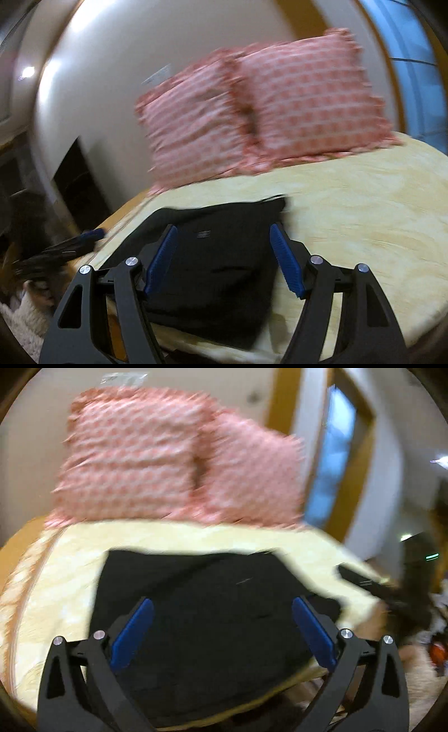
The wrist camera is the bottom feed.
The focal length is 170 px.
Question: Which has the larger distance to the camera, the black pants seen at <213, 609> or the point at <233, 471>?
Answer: The more distant is the point at <233, 471>.

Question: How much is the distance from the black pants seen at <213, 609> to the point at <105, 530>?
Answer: It's about 336 millimeters.

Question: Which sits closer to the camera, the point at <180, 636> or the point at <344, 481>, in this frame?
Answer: The point at <180, 636>, I think.

